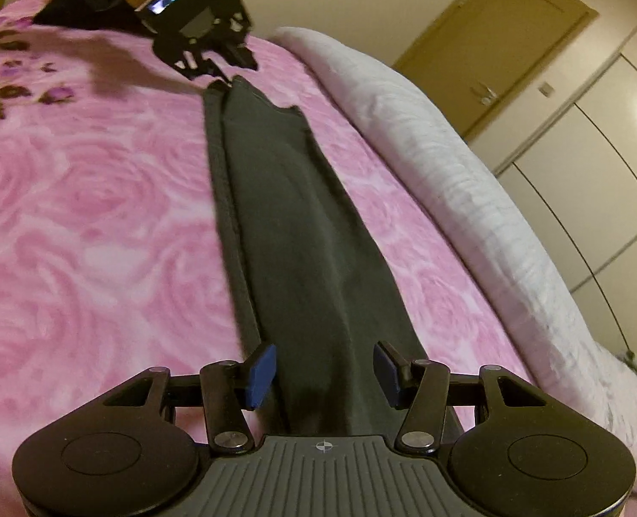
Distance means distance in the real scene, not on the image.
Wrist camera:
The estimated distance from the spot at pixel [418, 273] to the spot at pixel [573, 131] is 74.4 inches.
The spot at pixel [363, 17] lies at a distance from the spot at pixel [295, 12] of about 19.4 inches.
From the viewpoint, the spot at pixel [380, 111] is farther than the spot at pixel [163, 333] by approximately 19.6 inches.
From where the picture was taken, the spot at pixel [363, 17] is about 64.0 inches away.
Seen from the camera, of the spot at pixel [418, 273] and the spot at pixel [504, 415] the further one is the spot at pixel [418, 273].
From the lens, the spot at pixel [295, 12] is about 56.2 inches away.
